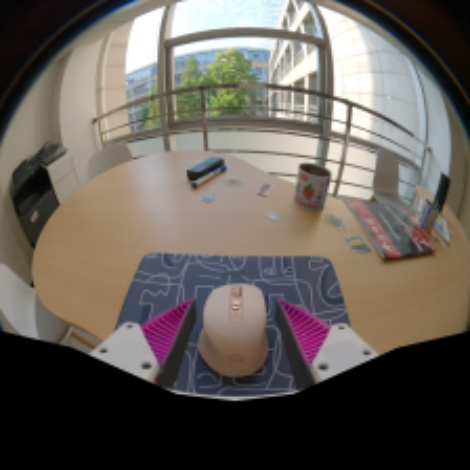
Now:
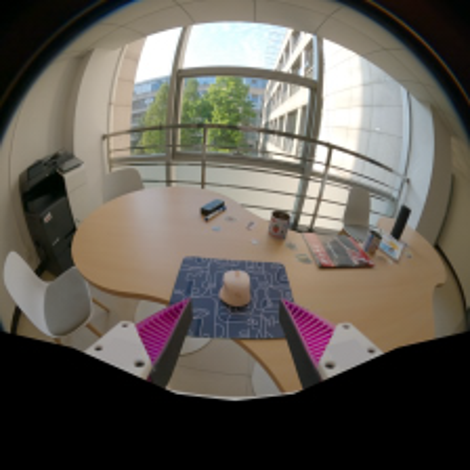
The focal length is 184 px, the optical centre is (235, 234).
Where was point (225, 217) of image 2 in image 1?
[225, 180]
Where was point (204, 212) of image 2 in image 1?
[192, 176]
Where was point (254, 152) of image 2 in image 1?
[264, 112]
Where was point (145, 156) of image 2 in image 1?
[140, 131]
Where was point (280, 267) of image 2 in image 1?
[325, 266]
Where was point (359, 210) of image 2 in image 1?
[388, 177]
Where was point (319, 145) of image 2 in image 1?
[337, 102]
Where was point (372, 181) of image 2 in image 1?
[397, 146]
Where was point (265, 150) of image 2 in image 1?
[275, 108]
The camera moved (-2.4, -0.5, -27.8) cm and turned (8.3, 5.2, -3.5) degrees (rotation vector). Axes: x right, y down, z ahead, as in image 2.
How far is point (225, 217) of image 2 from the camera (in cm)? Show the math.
In image 1: (225, 180)
Lens distortion: small
Without the rotation = (225, 180) rotated by (-8.3, -5.2, 3.5) degrees = (211, 207)
Disparity in x = 211 - 225 = -14 px
Pixels from centre = 211 - 235 = -24 px
Depth = (focal length * move right - pixels from centre * move ahead) / disparity = (184 * (-2.4) - (-24) * (-27.8)) / (-14) = (-441.6 - 667.2) / (-14) = -1108.8 / (-14) = 79.2 cm
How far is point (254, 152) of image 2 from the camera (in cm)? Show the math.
In image 1: (264, 112)
Lens distortion: too large to triangulate
Depth: about 177.8 cm
